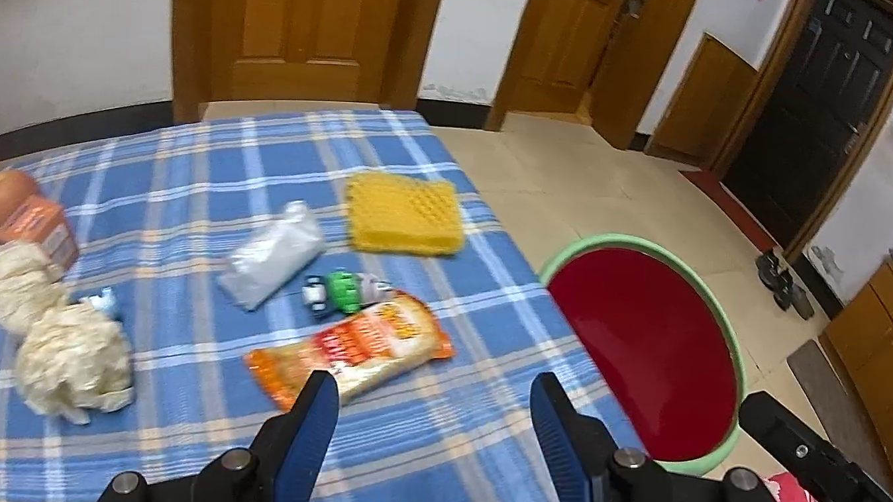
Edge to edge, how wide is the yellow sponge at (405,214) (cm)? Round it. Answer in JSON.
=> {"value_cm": 9}
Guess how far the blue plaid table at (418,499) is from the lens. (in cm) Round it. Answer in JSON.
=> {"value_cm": 17}
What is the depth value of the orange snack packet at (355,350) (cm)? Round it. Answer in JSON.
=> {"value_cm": 20}
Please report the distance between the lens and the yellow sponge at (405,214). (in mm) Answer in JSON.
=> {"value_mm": 286}
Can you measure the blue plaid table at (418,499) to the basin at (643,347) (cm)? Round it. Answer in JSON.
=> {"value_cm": 38}
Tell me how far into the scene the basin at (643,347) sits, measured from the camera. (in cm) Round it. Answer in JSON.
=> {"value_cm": 45}
